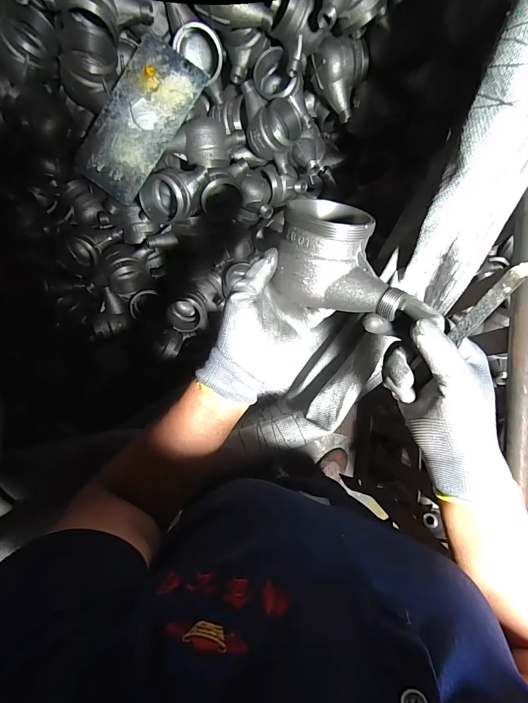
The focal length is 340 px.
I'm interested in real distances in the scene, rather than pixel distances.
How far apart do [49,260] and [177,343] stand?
35.4 centimetres

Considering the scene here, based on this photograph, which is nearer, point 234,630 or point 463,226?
point 234,630

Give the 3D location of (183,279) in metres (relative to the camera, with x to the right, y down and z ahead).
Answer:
(-0.192, -0.173, 0.800)

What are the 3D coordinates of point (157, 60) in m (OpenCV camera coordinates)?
(-0.177, -0.485, 0.559)

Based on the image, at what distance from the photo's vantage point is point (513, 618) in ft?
0.875

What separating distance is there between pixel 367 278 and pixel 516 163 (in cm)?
21.9

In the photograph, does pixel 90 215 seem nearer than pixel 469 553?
No

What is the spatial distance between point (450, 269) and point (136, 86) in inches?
23.06

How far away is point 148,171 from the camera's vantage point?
0.583 meters

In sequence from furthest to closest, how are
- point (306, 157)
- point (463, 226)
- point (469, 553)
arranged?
1. point (306, 157)
2. point (463, 226)
3. point (469, 553)

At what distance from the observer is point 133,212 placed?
2.334ft

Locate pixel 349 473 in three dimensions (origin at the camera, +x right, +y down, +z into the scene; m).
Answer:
(0.328, 0.470, 1.297)

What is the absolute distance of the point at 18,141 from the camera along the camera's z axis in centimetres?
67.4

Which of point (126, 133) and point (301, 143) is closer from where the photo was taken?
point (126, 133)

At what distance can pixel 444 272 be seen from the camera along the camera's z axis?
411 mm

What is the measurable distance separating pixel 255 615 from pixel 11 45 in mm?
887

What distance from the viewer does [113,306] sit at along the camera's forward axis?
2.574 ft

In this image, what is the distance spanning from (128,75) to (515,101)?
58.1cm

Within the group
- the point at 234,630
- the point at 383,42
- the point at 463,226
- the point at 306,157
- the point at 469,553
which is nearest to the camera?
the point at 234,630

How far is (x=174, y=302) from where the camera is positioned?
30.65 inches

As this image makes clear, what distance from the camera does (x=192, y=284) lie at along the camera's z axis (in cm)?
80.4

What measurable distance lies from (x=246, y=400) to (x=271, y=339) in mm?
64

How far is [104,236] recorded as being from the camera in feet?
2.479
